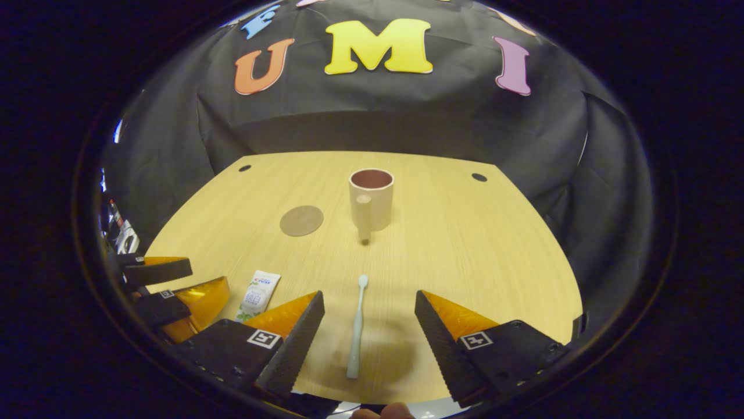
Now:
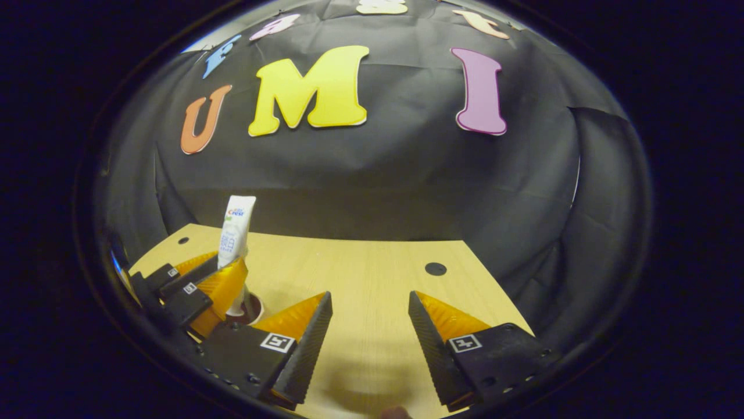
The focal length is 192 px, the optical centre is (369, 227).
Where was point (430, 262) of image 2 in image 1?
[474, 172]
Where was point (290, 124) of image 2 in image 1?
[369, 67]
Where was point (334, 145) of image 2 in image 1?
[407, 84]
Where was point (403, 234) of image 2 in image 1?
[453, 153]
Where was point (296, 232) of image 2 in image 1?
[368, 147]
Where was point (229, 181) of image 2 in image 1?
[303, 108]
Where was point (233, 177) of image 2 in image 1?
[307, 105]
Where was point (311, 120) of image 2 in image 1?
[388, 65]
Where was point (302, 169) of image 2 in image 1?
[380, 99]
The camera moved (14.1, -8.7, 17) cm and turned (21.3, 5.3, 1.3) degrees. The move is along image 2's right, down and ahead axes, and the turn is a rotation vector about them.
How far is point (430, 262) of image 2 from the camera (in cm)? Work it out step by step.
In image 1: (474, 172)
Lens distortion: too large to triangulate
Depth by eye ≈ 41.4 cm
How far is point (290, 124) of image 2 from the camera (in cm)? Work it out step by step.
In image 1: (369, 67)
Lens distortion: too large to triangulate
Depth by eye ≈ 38.3 cm
